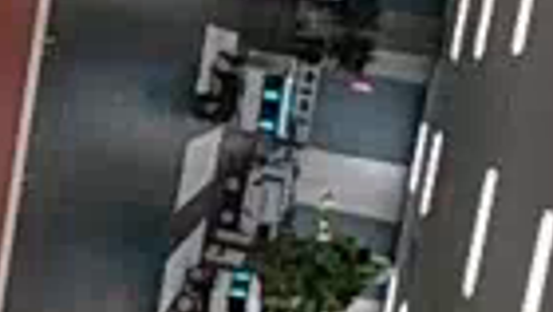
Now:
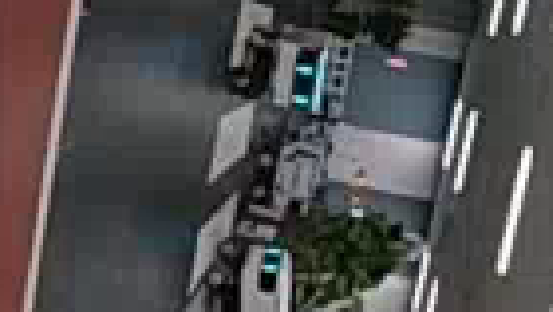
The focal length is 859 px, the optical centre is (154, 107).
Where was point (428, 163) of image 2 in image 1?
[395, 187]
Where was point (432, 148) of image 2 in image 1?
[399, 171]
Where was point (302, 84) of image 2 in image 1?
[268, 109]
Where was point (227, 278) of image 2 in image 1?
[195, 304]
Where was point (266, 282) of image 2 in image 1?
[235, 307]
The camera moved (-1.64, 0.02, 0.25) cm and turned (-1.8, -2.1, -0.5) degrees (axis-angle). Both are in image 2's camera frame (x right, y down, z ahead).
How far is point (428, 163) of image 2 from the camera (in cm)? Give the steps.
In image 1: (395, 187)
Lens distortion: small
With the camera's turn undone = (395, 187) rotated by (1.8, 2.1, 0.5) degrees = (428, 163)
Shift in x = 428 − 428 = 0 px, too small to triangulate
Estimated depth ≈ 1174.6 cm
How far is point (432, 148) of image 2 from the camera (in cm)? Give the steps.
In image 1: (399, 171)
Lens distortion: small
With the camera's turn undone = (399, 171) rotated by (1.8, 2.1, 0.5) degrees = (432, 147)
Shift in y = 147 − 148 = -1 px, too small to triangulate
Estimated depth ≈ 1171.8 cm
